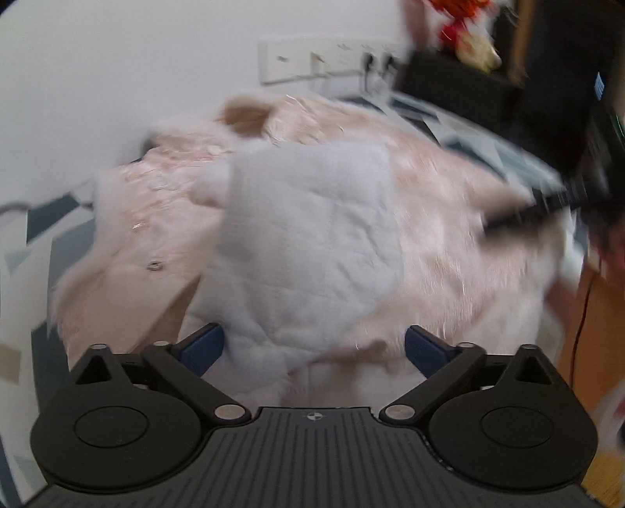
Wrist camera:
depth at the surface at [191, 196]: 28.6 cm
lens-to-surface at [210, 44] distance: 37.5 cm
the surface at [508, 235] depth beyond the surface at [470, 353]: 15.9 cm
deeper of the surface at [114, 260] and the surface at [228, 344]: the surface at [114, 260]
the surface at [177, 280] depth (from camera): 20.6 cm
